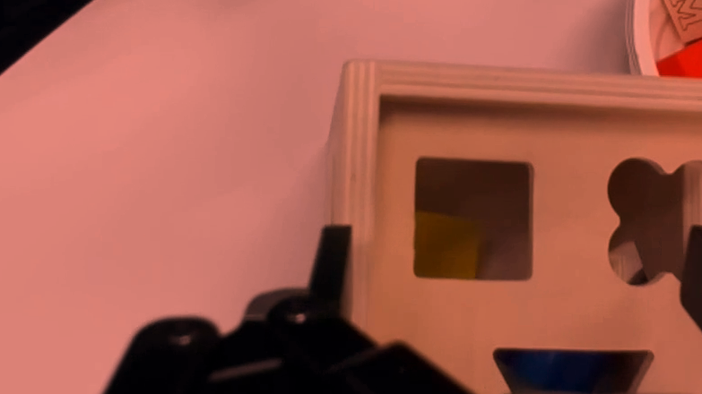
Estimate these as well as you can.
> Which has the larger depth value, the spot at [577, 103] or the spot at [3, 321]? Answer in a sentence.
Comparing the spot at [577, 103] with the spot at [3, 321], the object at greater depth is the spot at [3, 321].
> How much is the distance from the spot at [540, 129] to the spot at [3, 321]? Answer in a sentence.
The vector from the spot at [540, 129] to the spot at [3, 321] has a length of 249 millimeters.
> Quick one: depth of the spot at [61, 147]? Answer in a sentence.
Relative to the camera, the spot at [61, 147] sits at a depth of 308 millimeters.
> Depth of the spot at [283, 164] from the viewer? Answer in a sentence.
The spot at [283, 164] appears at a camera distance of 313 millimeters.
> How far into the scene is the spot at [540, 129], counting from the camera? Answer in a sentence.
From where the picture was taken, the spot at [540, 129] is about 183 millimeters away.
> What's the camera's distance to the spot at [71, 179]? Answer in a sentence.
Seen from the camera, the spot at [71, 179] lies at a depth of 307 millimeters.
